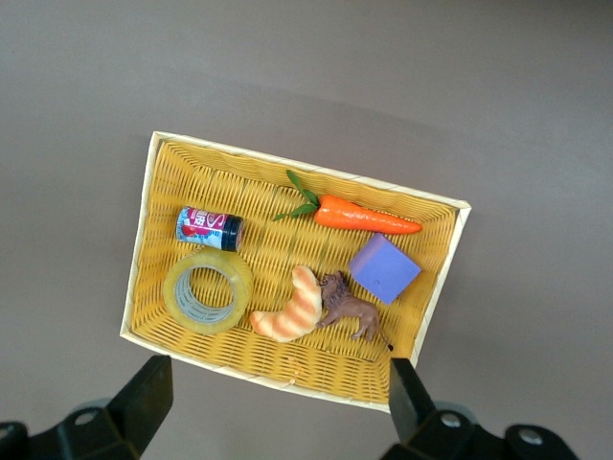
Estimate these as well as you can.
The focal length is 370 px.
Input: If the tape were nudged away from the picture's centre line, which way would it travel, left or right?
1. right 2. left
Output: 2. left
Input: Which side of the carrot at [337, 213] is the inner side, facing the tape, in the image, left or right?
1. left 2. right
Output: 1. left
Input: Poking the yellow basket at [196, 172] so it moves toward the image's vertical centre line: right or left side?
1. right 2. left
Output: 2. left
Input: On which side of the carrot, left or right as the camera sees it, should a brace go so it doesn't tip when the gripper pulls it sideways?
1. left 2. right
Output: 1. left
